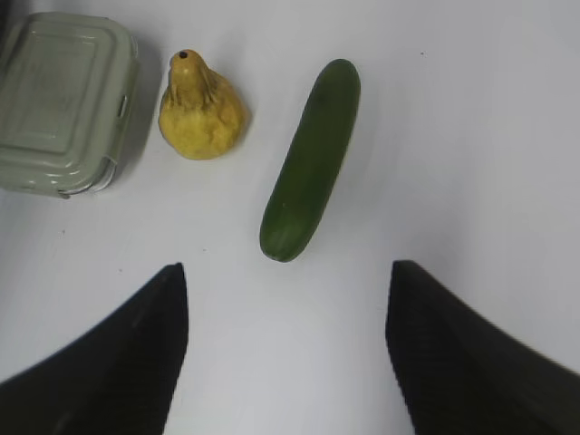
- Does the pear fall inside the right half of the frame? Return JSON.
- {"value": "no"}
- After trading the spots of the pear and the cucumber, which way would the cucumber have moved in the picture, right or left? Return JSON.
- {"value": "left"}
